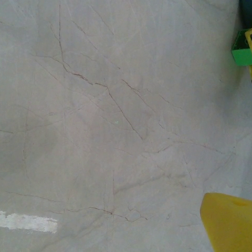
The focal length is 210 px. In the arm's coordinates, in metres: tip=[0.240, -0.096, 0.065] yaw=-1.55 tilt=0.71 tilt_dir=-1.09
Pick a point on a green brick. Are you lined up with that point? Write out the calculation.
Green brick: at (243, 54)
Going straight down, the gripper lands at: (49, 172)
Gap right in the picture ≈ 0.239 m
Gap up in the picture ≈ 0.092 m
Picture right, in the arm's axes = (cos(yaw), sin(yaw)) = (cos(-1.55), sin(-1.55)) = (0.021, -1.000)
Picture up, in the arm's axes = (-sin(yaw), cos(yaw)) = (1.000, 0.021)
Move = gap right · picture right + gap up · picture up = 0.239 · (0.021, -1.000) + 0.092 · (1.000, 0.021) = (0.097, -0.237) m
New position = tip + move = (0.240, -0.096) + (0.097, -0.237) = (0.337, -0.333) m
Length of the move = √(0.097² + (-0.237)²) = 0.256 m
Lined up (within 0.02 m)? 0.256 ≥ 0.02, so no
